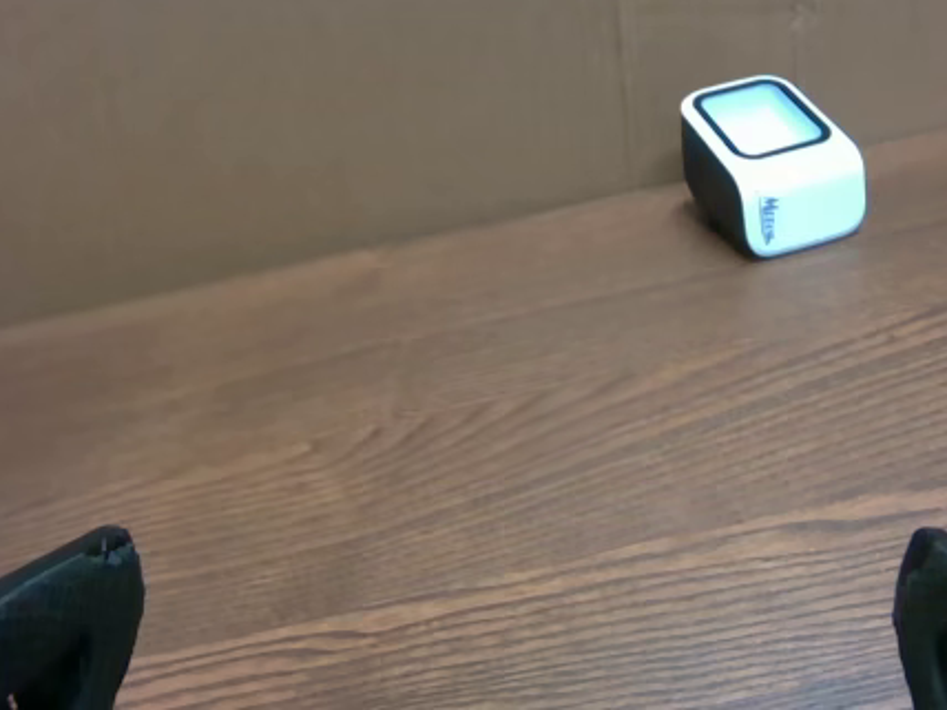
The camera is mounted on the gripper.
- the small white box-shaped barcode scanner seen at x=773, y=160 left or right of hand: right
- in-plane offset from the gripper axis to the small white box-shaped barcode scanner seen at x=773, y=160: right 17.3 cm, then down 4.4 cm
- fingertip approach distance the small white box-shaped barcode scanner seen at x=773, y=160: 39.8 cm
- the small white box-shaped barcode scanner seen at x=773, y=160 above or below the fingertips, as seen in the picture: above
